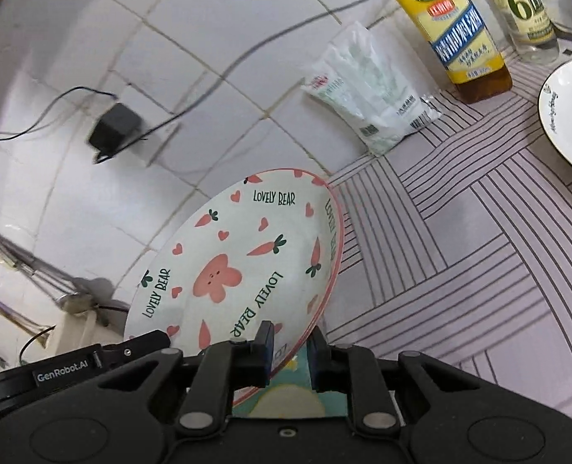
Seen from the camera, which is farther off, the spot at pixel (243,165) or the striped mat at (479,240)? For the spot at pixel (243,165) versus the striped mat at (479,240), the deeper object is the spot at pixel (243,165).
Could you check which is nearer to the camera, the spot at pixel (460,179) or the spot at pixel (446,331)? Comparing the spot at pixel (460,179) and the spot at pixel (446,331), the smaller distance from the camera belongs to the spot at pixel (446,331).
Guess how far the spot at pixel (167,157) is from the lens. Answer in cm. The z-distance from the camera to the spot at pixel (167,157) is 40.3 centimetres.
Say how far the spot at pixel (357,75) is from the striped mat at (479,240). Answer in cm. The spot at pixel (357,75) and the striped mat at (479,240) sit about 21.4 centimetres from each other.
How far does the camera sit from the spot at pixel (357,75) (cm)? The picture puts the spot at pixel (357,75) at a depth of 30.6 centimetres.
